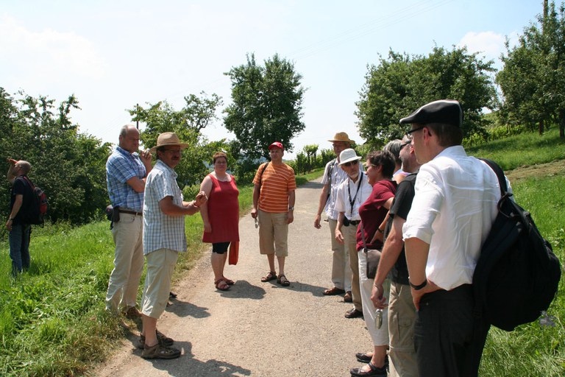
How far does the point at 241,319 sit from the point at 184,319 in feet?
2.38

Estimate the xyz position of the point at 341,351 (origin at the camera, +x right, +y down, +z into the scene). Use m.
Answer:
(0.61, 1.69, 4.38)

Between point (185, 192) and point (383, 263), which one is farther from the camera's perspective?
point (185, 192)

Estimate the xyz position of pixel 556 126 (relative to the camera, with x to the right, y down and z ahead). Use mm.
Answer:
(17199, -3902, 26531)

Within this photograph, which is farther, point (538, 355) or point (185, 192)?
point (185, 192)

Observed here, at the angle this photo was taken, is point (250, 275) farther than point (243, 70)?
No

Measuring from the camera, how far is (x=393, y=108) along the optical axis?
28656 mm

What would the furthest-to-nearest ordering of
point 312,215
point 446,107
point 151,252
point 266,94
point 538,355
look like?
point 266,94
point 312,215
point 151,252
point 538,355
point 446,107

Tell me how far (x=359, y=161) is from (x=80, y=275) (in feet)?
13.6

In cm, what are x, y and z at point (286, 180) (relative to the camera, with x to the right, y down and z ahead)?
(7, -13, 694)

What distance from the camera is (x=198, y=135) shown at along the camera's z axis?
90.7 feet

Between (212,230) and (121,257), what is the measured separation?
70.0 inches

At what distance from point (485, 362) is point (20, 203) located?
7.15m

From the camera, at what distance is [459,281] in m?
2.03

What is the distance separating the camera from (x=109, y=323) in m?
4.61

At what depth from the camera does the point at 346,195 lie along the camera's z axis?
5.46 m

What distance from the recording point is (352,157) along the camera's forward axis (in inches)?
204

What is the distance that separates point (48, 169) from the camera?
86.8 ft

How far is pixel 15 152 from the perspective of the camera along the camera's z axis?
990 inches

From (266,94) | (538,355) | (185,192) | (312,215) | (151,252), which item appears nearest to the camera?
(538,355)

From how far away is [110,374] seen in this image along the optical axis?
12.8 ft

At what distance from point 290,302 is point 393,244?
3.41 meters

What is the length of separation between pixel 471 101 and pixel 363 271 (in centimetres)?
2493
